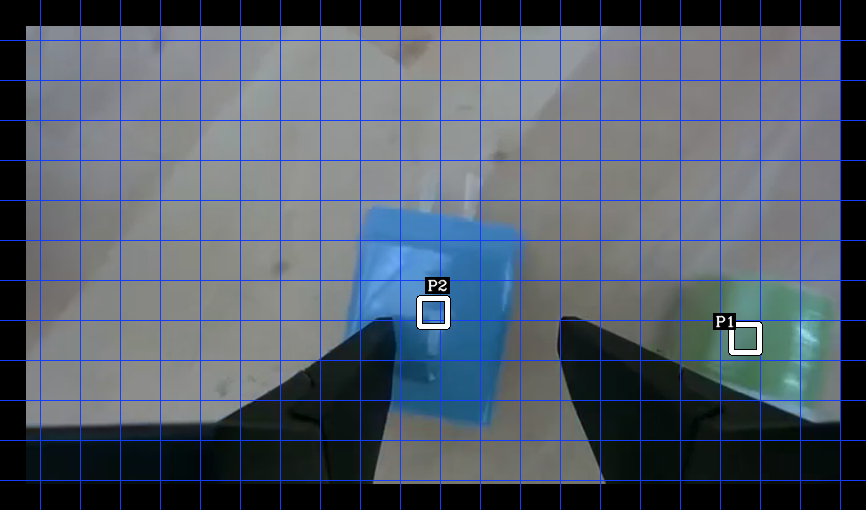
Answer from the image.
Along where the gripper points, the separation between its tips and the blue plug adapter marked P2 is 0.9 centimeters.
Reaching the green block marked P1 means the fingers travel 7.4 centimeters right, 0.3 centimeters down and 0.1 centimeters forward.
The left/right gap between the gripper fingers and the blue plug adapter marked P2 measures 1.1 centimeters left.
